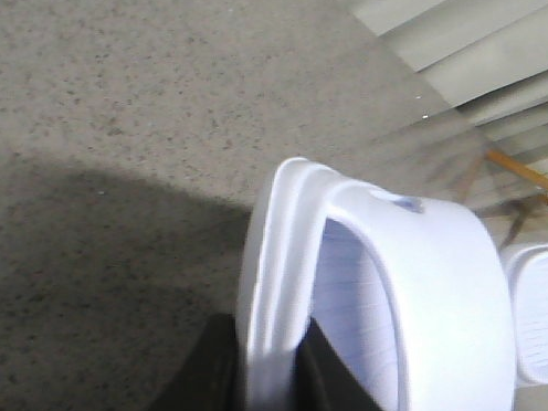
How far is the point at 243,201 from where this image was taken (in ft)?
1.08

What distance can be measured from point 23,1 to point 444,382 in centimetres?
22.5

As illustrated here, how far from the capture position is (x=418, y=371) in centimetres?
13.4

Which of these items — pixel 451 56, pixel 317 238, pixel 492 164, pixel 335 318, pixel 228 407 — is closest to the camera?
pixel 228 407

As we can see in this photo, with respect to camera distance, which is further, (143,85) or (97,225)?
(143,85)

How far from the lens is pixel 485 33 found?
27.22 inches

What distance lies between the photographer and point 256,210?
0.13m

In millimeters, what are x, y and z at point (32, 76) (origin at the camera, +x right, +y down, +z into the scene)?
(-102, -54, 229)

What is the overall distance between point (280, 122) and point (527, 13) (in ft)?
1.41

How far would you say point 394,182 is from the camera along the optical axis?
564mm

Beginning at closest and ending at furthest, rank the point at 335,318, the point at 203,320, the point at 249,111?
1. the point at 335,318
2. the point at 203,320
3. the point at 249,111

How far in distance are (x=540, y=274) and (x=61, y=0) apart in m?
0.34

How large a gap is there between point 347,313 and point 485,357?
44 millimetres

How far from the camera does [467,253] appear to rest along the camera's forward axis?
0.17 m

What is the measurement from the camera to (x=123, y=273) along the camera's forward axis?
23.8cm

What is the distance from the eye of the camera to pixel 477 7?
64.4 cm

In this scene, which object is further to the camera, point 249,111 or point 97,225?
point 249,111

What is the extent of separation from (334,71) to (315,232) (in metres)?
0.42

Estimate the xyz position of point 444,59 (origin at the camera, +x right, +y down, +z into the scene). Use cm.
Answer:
(23.5, -20.1, 75.6)

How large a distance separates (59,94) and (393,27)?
19.59 inches

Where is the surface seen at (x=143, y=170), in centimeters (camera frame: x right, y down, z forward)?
(-6.5, -1.7, 26.7)

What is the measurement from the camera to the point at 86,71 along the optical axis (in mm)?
256
